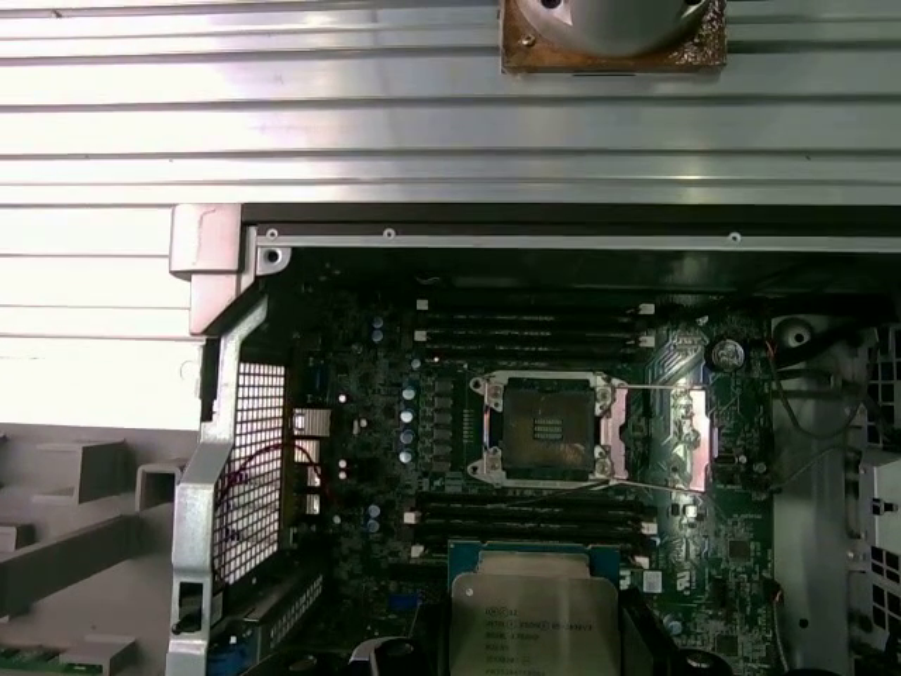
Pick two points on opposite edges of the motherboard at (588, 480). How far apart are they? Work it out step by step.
Physical size ≈ 29.2 cm
Edges: (301, 469), (767, 487)
Apparent size = √((767 − 301)² + (487 − 469)²) = 466 px
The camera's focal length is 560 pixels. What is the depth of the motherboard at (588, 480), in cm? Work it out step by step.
Distance from the camera = focal length × physical size / apparent size = 560 × 29.2 / 466 = 35.1 cm
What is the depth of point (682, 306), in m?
0.349
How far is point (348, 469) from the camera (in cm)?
36.3
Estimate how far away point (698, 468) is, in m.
0.343
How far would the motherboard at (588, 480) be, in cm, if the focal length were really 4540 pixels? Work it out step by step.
Distance from the camera = focal length × physical size / apparent size = 4540 × 29.2 / 466 = 284.5 cm
